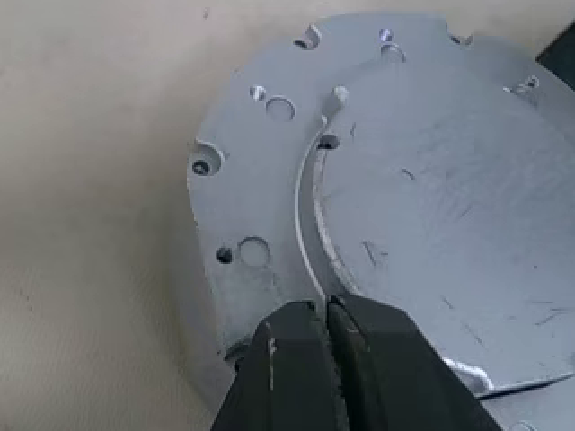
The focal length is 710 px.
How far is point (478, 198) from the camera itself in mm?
119

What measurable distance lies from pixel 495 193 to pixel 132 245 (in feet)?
0.215

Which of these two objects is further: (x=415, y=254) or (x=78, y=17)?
(x=78, y=17)

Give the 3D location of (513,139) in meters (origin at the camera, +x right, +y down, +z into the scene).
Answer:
(0.040, -0.013, 0.128)

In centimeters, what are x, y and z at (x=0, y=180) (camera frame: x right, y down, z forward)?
(-5.3, -0.6, 12.8)

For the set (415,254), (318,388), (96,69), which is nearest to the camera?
(318,388)

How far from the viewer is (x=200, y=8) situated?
0.524 ft

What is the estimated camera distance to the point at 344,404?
7.3 centimetres

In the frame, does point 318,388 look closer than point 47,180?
Yes

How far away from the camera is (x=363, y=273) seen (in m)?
0.106

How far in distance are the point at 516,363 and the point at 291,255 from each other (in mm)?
38

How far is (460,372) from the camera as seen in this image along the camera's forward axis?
0.104 m

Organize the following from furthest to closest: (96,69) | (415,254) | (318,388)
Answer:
(96,69) → (415,254) → (318,388)

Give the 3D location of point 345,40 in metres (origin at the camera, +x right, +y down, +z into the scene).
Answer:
(0.010, -0.031, 0.130)

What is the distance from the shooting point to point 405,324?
0.091 metres

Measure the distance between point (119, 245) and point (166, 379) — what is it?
0.027 m

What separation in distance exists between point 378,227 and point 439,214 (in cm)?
1.1

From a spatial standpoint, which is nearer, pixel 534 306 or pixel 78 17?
pixel 534 306

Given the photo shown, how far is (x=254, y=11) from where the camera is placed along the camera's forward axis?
0.165 meters

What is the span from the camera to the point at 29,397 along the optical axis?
0.378ft

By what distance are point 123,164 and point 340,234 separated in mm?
52

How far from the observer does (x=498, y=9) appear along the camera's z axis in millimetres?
195
